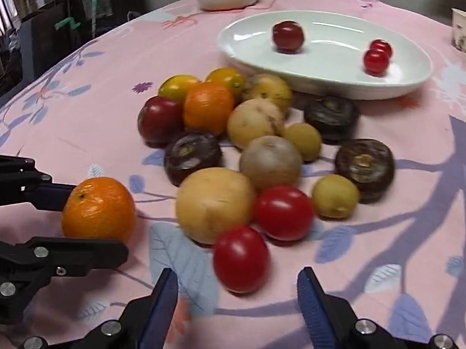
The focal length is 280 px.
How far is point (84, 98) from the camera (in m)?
0.295
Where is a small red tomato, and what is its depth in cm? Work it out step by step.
Position in the image: (283, 209)
Edges: (255, 203), (312, 222)
Size in the image = √((312 - 255)² + (222 - 203)²) = 60 px
Real size ≈ 3.2 cm
Depth = focal length × real size / size in the image = 280 × 3.2 / 60 = 14.9 cm
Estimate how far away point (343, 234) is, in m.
0.154
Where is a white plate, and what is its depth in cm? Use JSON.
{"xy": [328, 63], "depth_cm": 27.7}
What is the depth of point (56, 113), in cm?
28.6
